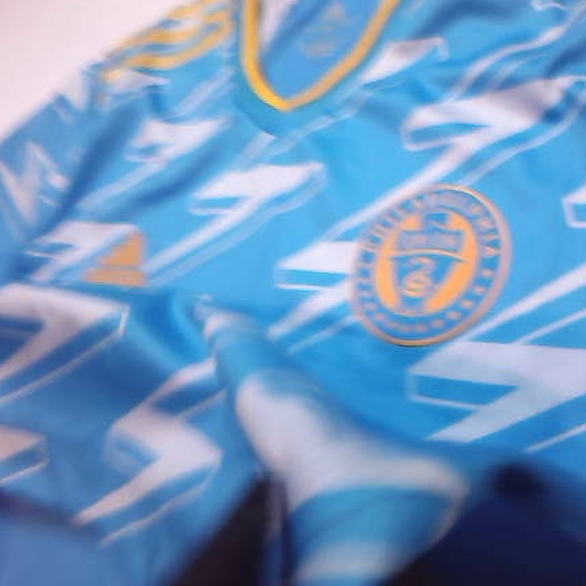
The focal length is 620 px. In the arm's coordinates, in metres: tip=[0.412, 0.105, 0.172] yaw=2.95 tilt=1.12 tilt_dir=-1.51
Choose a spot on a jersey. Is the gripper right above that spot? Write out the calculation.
Jersey: pixel (402, 146)
Going straight down, the gripper lands at: (553, 557)
Error right in the image ≈ -0.052 m
Error up in the image ≈ 0.182 m
Image right, in the arm's axes = (cos(yaw), sin(yaw)) = (cos(2.95), sin(2.95)) = (-0.982, 0.190)
Image up, in the arm's axes = (-sin(yaw), cos(yaw)) = (-0.190, -0.982)
Move = error right · image right + error up · image up = -0.052 · (-0.982, 0.190) + 0.182 · (-0.190, -0.982) = (0.016, -0.189) m
Target = tip + move = (0.412, 0.105) + (0.016, -0.189) = (0.428, -0.084) m
Distance to move = √(0.016² + (-0.189)²) = 0.190 m
Lined up (within 0.02 m)? 0.190 ≥ 0.02, so no
